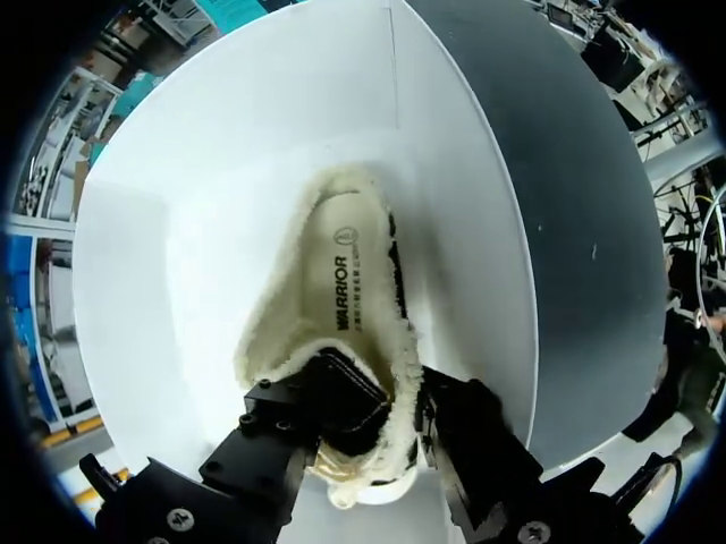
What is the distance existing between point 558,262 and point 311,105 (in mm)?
239

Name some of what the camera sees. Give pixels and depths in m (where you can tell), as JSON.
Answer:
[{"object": "white shoebox", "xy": [228, 170], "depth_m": 0.192}, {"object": "cream fleece-lined shoe", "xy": [342, 285]}]

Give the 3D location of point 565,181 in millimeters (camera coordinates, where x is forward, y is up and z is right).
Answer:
(163, 96, 194)

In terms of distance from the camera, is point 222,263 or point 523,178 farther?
point 222,263

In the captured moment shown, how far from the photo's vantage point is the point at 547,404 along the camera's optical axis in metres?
0.17

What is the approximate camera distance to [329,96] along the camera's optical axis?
0.13 meters

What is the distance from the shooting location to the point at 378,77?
11.3 cm

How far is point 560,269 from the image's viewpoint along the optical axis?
0.544 ft

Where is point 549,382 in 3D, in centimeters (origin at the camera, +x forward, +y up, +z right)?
(16.5, -9.9, 17.2)

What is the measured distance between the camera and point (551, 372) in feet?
0.54

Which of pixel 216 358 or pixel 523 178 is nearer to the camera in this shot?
pixel 523 178

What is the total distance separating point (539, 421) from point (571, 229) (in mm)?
192

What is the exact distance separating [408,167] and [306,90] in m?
0.10

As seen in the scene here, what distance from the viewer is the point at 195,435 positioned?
0.19 m

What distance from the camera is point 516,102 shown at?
0.551ft

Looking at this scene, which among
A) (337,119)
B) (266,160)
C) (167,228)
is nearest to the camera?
(337,119)

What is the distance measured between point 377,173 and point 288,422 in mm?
179

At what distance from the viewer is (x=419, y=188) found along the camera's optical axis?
172 millimetres
